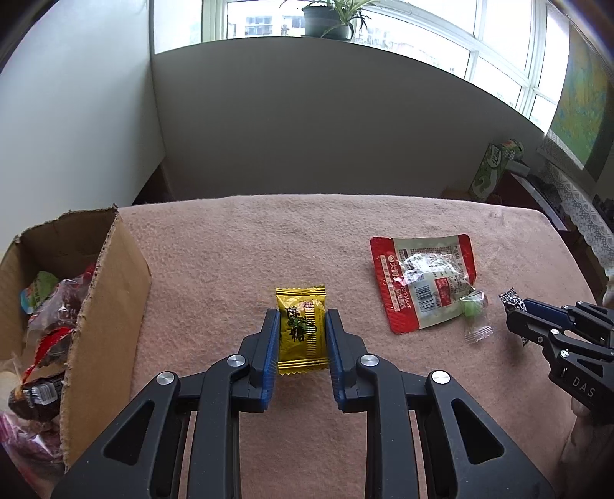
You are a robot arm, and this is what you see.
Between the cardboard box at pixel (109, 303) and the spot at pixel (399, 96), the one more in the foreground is the cardboard box at pixel (109, 303).
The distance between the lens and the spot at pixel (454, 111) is 53.3 centimetres.
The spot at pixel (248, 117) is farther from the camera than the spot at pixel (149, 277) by 38.8 centimetres.
